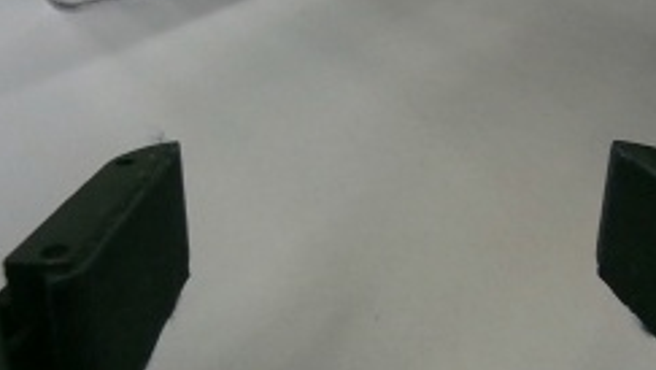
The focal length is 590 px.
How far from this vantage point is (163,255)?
0.092m

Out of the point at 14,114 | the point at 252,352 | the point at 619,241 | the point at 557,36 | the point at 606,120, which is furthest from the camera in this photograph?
the point at 557,36

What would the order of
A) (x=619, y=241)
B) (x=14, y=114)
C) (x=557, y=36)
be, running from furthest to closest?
(x=557, y=36) > (x=14, y=114) > (x=619, y=241)

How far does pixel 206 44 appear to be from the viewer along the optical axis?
0.773 feet

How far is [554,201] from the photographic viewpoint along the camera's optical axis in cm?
22.1

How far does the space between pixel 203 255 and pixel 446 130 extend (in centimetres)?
11.0

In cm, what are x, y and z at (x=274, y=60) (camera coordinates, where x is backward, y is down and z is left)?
(-23.8, -5.1, 2.2)

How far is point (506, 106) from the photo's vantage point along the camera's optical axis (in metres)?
0.252

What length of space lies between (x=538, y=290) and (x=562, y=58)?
5.67 inches

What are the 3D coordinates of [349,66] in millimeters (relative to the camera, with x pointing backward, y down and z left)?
(-246, -51, -9)

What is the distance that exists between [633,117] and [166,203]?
0.245 metres

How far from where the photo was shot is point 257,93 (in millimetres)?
224

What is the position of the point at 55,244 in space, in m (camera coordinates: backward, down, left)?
(-0.069, 0.007, 0.031)

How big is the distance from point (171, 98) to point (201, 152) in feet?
0.091

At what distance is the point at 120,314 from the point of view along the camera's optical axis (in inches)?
3.00

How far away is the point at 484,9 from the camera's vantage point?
30.1 cm

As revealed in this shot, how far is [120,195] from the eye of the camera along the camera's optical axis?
8.1cm

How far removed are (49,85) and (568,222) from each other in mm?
192

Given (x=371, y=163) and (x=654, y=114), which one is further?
(x=654, y=114)

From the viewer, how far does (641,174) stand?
0.086 metres

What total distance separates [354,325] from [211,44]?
129 mm

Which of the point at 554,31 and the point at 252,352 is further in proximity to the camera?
the point at 554,31

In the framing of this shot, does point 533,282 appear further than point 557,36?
No
